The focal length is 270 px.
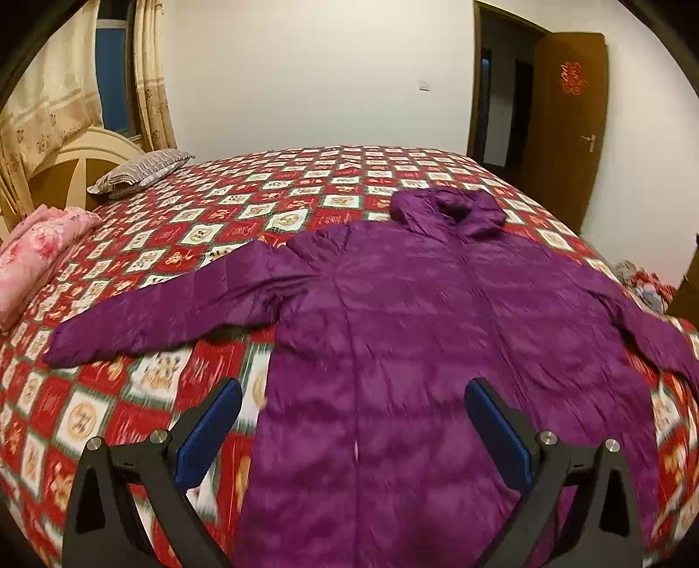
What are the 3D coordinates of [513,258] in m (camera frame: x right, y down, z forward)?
(0.244, -0.064, 0.355)

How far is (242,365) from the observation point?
238 millimetres

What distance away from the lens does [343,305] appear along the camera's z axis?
27.5 centimetres

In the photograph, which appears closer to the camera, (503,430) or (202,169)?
(503,430)

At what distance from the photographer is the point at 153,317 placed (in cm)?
27.3

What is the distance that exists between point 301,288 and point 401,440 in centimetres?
18.5

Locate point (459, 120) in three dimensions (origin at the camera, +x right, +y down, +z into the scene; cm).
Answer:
(89.0, -149.7, 173.7)

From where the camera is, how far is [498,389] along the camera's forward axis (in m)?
0.193

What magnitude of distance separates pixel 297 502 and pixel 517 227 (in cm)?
58.8

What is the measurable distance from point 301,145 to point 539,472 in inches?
88.01

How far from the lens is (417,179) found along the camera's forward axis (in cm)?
69.2

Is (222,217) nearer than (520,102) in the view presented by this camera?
Yes

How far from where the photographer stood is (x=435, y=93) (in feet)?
5.212

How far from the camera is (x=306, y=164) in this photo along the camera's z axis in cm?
85.1

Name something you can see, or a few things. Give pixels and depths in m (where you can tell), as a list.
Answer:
- striped pillow [140, 171]: 0.857 m
- folded pink blanket [35, 258]
- purple padded coat [415, 315]: 0.268 m

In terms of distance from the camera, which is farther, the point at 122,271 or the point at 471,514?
the point at 122,271

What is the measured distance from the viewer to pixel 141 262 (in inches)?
15.67

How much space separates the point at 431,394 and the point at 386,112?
2.164 m
